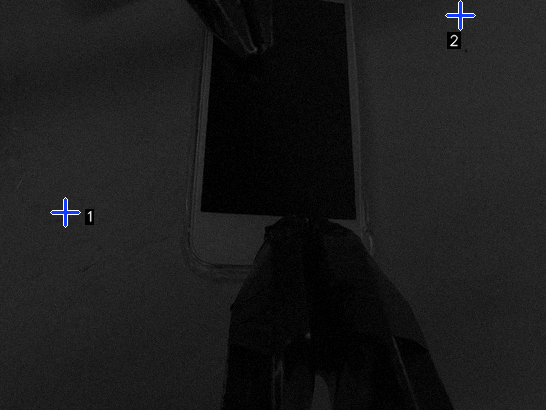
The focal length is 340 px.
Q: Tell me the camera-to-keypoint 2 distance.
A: Close to 12.9 centimetres.
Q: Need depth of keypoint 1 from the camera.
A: About 10.8 centimetres.
